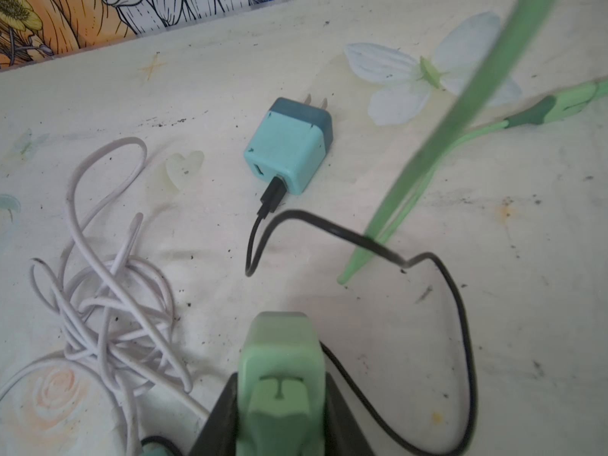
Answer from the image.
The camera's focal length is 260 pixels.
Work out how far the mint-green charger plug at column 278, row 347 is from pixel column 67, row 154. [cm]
27.9 centimetres.

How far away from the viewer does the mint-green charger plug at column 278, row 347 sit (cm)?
7.3 centimetres.

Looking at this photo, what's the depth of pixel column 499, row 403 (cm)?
11.3 centimetres.

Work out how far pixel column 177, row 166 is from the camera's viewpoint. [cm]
19.5 centimetres.

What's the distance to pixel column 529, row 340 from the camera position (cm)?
12.1 centimetres.

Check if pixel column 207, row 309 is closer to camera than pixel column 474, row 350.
No.

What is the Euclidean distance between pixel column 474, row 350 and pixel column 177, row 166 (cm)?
21.5 centimetres.

